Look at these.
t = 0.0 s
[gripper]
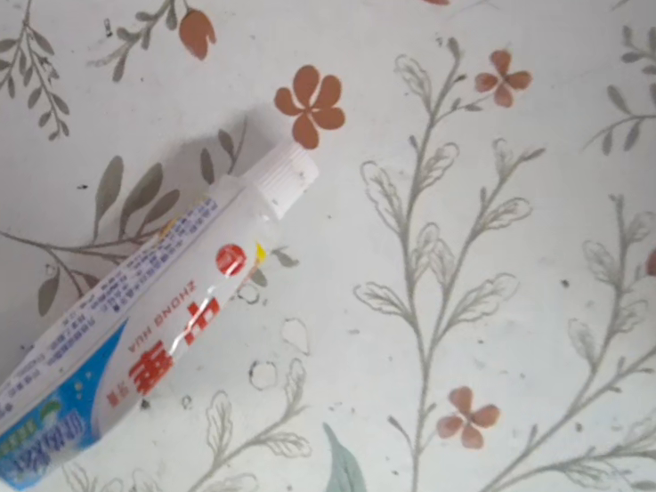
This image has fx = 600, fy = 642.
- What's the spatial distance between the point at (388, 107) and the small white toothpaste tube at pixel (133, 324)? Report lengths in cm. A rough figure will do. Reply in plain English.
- The direct distance between the point at (388, 107) and the small white toothpaste tube at pixel (133, 324) works out to 7 cm.
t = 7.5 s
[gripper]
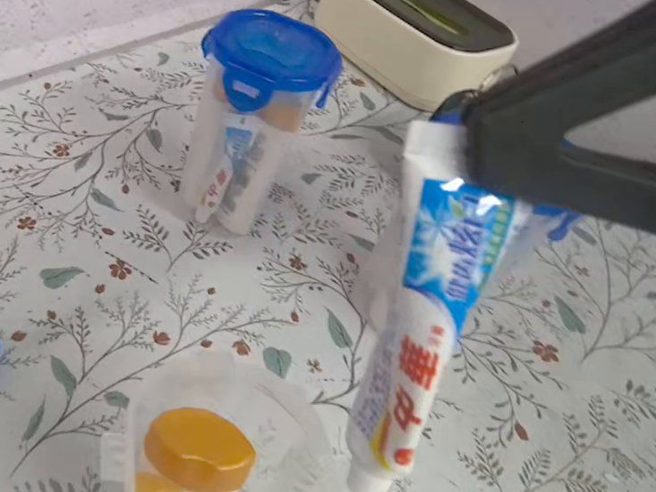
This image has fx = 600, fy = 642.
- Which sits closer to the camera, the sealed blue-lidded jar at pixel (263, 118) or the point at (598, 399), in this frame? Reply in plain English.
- Comparing how far the sealed blue-lidded jar at pixel (263, 118) and the point at (598, 399) are from the camera, the nearer is the sealed blue-lidded jar at pixel (263, 118).
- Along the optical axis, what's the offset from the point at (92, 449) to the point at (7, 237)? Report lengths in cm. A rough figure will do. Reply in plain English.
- How much farther the point at (7, 237) is than the point at (92, 449) from the camera: 7 cm.
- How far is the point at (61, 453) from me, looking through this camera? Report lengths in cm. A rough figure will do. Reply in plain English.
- Relative to the camera, the point at (61, 453) sits at a depth of 32 cm.
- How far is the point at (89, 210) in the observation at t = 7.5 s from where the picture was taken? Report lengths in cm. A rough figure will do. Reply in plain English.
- The point at (89, 210) in the observation at t = 7.5 s has a depth from the camera of 45 cm.
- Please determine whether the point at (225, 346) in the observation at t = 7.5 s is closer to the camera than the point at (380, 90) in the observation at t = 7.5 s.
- Yes.
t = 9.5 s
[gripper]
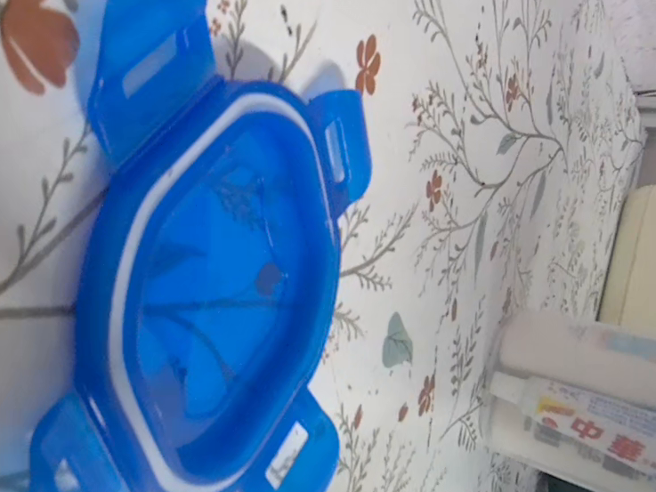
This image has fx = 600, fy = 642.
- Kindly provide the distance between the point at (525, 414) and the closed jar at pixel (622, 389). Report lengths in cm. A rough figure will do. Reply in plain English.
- The point at (525, 414) and the closed jar at pixel (622, 389) are 4 cm apart.
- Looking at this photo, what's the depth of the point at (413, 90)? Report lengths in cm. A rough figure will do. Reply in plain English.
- The photo places the point at (413, 90) at a depth of 22 cm.
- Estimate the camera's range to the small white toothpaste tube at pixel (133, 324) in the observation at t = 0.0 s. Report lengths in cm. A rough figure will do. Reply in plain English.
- Judging by eye, the small white toothpaste tube at pixel (133, 324) in the observation at t = 0.0 s is 12 cm from the camera.
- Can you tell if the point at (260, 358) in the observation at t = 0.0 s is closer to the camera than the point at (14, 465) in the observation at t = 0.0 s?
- No.
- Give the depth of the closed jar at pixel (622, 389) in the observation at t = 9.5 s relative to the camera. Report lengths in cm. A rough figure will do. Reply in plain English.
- Judging by eye, the closed jar at pixel (622, 389) in the observation at t = 9.5 s is 33 cm from the camera.
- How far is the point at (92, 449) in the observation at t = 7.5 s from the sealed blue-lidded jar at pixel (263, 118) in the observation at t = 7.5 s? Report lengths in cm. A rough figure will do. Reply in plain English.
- The distance of the point at (92, 449) in the observation at t = 7.5 s from the sealed blue-lidded jar at pixel (263, 118) in the observation at t = 7.5 s is about 23 cm.
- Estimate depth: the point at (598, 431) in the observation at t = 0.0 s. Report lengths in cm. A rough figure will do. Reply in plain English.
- The depth at the point at (598, 431) in the observation at t = 0.0 s is 17 cm.
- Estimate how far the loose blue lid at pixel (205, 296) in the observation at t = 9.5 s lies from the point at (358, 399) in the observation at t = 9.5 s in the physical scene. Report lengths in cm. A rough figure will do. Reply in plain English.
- The loose blue lid at pixel (205, 296) in the observation at t = 9.5 s lies at a distance from the point at (358, 399) in the observation at t = 9.5 s of about 11 cm.
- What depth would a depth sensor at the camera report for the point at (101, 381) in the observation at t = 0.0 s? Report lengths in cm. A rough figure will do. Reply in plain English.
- Along the camera's viewing axis, the point at (101, 381) in the observation at t = 0.0 s is 12 cm out.
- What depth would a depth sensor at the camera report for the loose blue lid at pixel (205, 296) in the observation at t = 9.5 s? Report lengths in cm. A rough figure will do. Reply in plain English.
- From the lens, the loose blue lid at pixel (205, 296) in the observation at t = 9.5 s is about 12 cm away.
